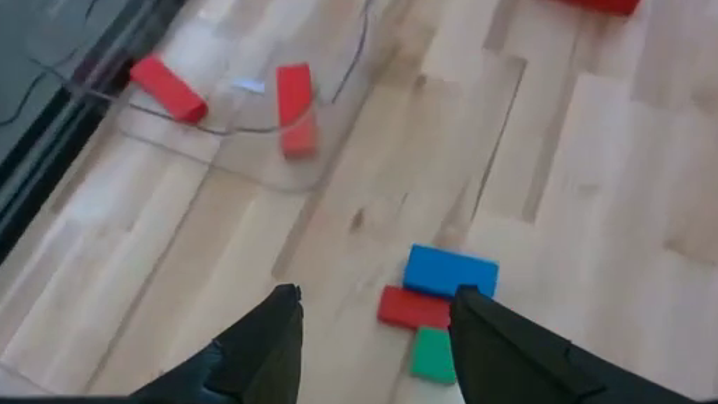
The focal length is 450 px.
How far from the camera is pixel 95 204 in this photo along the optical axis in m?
0.39

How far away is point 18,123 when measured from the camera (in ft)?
5.10

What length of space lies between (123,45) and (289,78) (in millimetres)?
187

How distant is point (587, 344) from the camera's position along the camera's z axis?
308 millimetres

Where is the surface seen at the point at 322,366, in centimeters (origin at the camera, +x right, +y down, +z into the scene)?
(-2.6, 11.7, 31.5)

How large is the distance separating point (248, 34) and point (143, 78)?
11.3 centimetres

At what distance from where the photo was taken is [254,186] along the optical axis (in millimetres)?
384

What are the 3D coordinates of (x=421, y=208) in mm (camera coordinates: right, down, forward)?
(49, 6, 362)

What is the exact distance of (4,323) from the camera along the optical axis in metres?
0.35

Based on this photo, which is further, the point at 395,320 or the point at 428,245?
the point at 428,245

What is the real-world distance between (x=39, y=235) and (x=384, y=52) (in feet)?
1.16

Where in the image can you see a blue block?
[451,271]

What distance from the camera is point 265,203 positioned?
37.6 cm

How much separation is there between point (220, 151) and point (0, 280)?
0.22m

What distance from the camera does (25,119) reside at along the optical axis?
155.8cm

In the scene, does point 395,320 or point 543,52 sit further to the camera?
point 543,52

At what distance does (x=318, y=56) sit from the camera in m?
0.44
